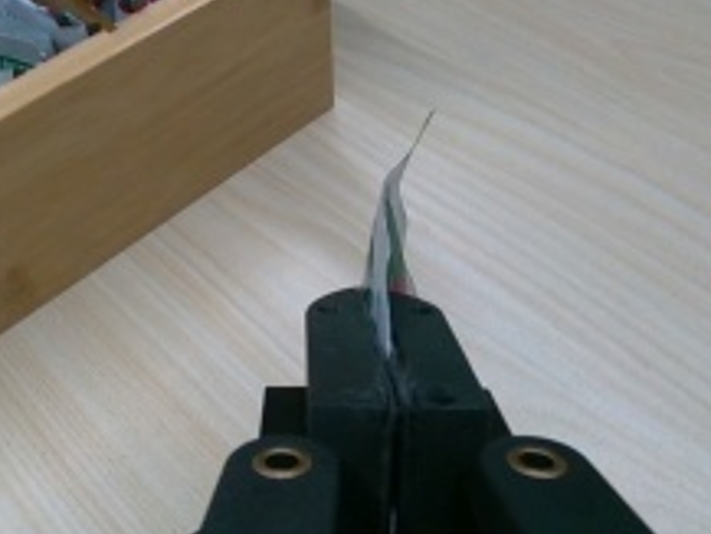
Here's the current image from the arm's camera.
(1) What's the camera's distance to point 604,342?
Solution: Roughly 234 mm.
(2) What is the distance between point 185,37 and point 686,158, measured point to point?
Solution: Roughly 192 mm.
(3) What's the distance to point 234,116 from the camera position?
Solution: Roughly 260 mm.
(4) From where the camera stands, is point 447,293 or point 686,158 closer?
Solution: Point 447,293.
